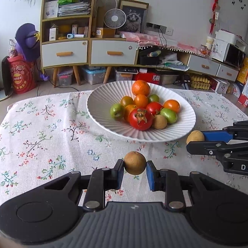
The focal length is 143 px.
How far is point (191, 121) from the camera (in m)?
0.237
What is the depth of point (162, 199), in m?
0.168
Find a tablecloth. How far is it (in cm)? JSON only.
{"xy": [43, 133], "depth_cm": 22.0}
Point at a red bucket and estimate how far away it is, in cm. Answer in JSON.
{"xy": [23, 76], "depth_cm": 83.2}
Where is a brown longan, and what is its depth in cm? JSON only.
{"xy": [135, 162], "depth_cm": 14.1}
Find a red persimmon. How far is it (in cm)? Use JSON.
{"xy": [141, 119], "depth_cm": 21.1}
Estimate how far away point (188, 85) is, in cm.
129.8
